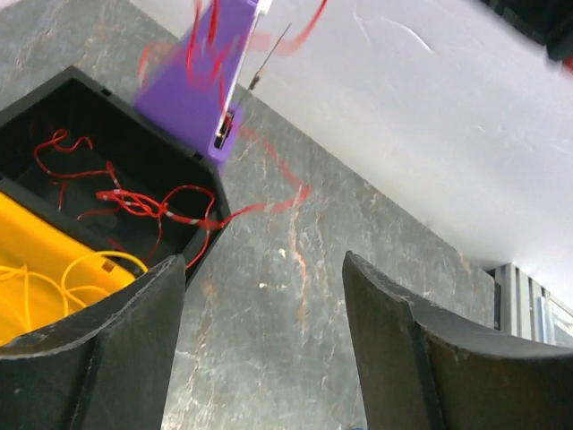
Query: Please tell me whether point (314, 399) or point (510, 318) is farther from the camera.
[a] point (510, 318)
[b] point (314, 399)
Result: [a]
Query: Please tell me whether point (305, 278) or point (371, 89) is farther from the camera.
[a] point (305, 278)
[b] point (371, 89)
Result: [b]
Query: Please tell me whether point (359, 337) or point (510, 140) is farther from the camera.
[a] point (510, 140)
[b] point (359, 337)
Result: [a]
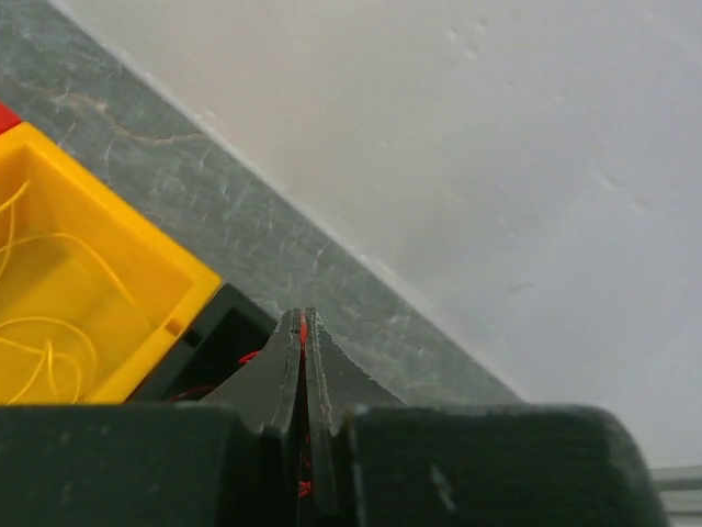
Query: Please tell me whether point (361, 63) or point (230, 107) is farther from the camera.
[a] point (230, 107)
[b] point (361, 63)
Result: [a]
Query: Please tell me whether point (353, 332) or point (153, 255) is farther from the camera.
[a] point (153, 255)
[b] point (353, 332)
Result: [b]
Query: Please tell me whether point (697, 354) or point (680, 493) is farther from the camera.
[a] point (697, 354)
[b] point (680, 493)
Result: [b]
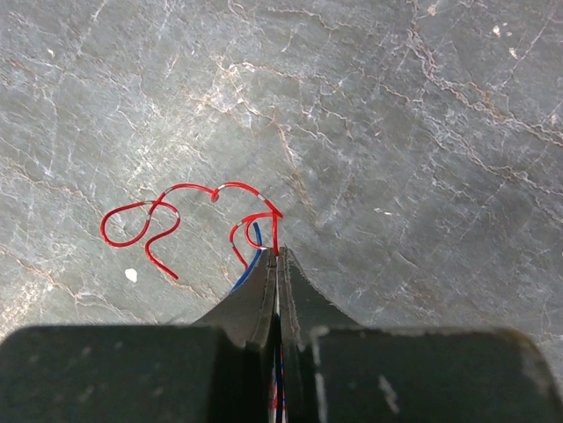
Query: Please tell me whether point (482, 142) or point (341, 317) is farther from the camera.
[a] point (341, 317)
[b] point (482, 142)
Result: [b]
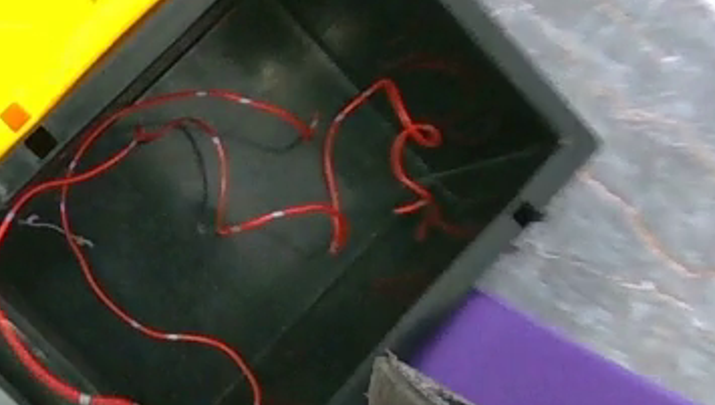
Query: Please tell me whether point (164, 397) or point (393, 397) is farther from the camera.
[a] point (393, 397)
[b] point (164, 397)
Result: [b]
